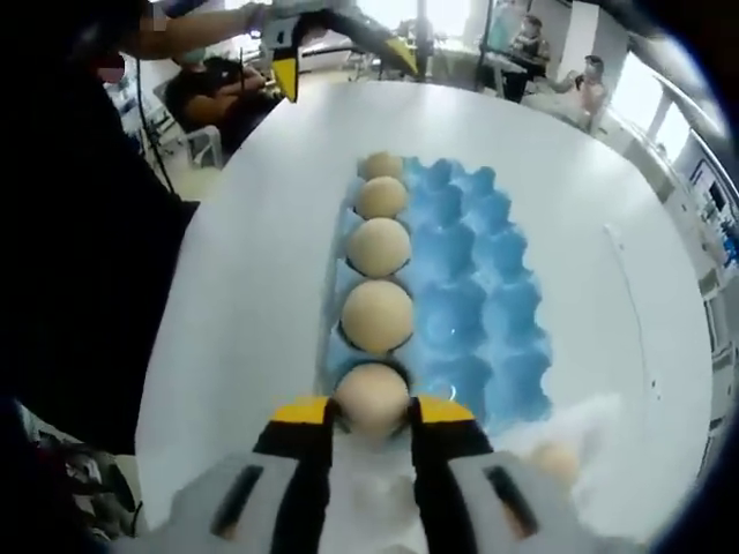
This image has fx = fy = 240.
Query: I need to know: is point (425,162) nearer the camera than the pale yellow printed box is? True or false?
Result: I can't spot any pale yellow printed box.
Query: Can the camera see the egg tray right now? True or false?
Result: true
